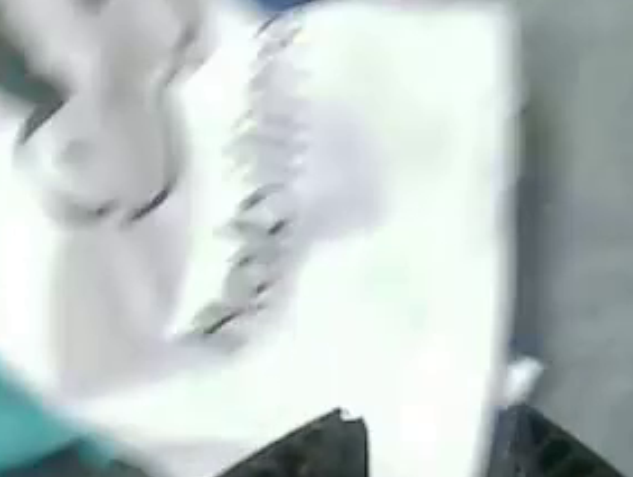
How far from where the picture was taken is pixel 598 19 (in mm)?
326

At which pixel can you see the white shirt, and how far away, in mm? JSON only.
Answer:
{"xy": [345, 251], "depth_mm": 313}

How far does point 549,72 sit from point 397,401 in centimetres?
11.6

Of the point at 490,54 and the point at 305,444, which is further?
the point at 490,54

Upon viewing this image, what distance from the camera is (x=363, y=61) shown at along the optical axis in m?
0.332

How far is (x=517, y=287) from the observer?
30.3 centimetres

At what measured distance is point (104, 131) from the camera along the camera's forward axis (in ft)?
1.103

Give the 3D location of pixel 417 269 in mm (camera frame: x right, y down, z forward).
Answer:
(31, 10, 308)

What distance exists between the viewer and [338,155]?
0.324 m

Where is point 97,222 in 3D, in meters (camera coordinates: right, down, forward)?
(-0.068, -0.005, 0.326)

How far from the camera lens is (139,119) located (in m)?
0.337

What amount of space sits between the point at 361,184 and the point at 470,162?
3.5 centimetres

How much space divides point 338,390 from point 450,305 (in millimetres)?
42

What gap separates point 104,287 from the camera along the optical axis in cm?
31.9

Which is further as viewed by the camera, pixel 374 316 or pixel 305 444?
pixel 374 316

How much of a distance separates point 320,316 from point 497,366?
5.5 centimetres

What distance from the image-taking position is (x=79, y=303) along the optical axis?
12.50 inches
